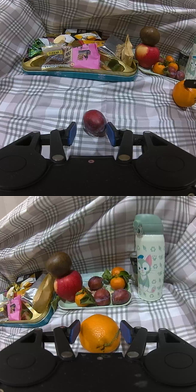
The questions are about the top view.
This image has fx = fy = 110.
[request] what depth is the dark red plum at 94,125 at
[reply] Around 16.1 centimetres.
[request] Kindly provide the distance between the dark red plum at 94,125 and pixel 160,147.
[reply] 10.8 centimetres or so.
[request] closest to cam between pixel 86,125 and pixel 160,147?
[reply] Should be pixel 160,147.
